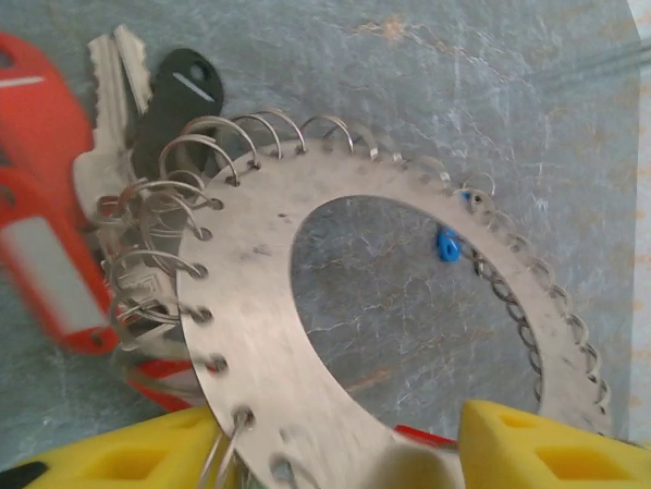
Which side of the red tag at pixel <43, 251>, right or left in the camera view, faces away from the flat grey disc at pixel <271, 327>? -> left
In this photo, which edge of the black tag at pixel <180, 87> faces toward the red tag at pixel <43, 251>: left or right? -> left
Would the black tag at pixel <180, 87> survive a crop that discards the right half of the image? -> yes
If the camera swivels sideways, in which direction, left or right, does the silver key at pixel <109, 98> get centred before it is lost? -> left
